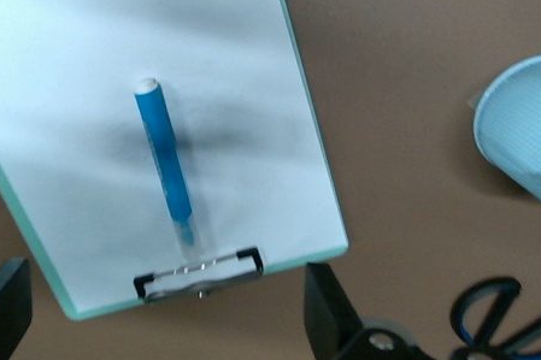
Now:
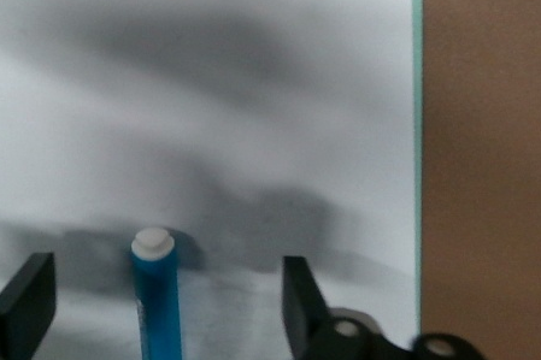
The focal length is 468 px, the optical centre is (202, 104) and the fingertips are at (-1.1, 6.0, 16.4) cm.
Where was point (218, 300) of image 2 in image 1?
[192, 118]
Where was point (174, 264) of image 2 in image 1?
[160, 95]
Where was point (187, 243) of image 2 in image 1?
[166, 85]
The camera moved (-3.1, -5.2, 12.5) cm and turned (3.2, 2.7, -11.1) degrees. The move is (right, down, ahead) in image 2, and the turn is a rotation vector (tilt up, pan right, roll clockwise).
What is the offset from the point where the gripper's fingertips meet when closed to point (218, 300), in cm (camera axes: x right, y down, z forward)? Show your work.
Same point in image 1: (192, 118)
Lens distortion: small
Without the rotation = (192, 118) rotated by (-3.2, -2.7, 11.1) degrees = (165, 140)
Disparity in y = 140 - 300 = -160 px
Pixels from centre = 140 - 104 = 36 px
Depth = (focal length * move down - pixels from centre * move ahead) / disparity = (468 * (-5.2) - 36 * 12.5) / (-160) = (-2433.6 - 450) / (-160) = -2883.6 / (-160) = 18.0 cm
Right of the camera = (x - centre x) * depth / focal length = (218 - 202) * 18.0 / 468 = 0.6 cm
Down from the camera = (y - centre y) * depth / focal length = (300 - 104) * 18.0 / 468 = 7.5 cm
From the fingertips = (right, down, depth) - fingertips = (0.6, 7.5, 18.0) - (-1.1, 6.0, 16.4) = (1.7, 1.5, 1.6) cm
Between the fingers? no
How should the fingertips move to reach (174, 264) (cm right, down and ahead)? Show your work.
Same point in image 1: (160, 95)
Lens distortion: small
Without the rotation = (160, 95) rotated by (-3.2, -2.7, 11.1) degrees = (138, 111)
Disparity in y = 111 - 264 = -153 px
Pixels from centre = 111 - 104 = 7 px
Depth = (focal length * move down - pixels from centre * move ahead) / disparity = (468 * (-5.2) - 7 * 12.5) / (-153) = (-2433.6 - 87.5) / (-153) = -2521.1 / (-153) = 16.5 cm
Right of the camera = (x - centre x) * depth / focal length = (174 - 202) * 16.5 / 468 = -1.0 cm
Down from the camera = (y - centre y) * depth / focal length = (264 - 104) * 16.5 / 468 = 5.6 cm
From the fingertips = (right, down, depth) - fingertips = (-1.0, 5.6, 16.5) - (-1.1, 6.0, 16.4) = (0.1, -0.4, 0.1) cm
Between the fingers? yes
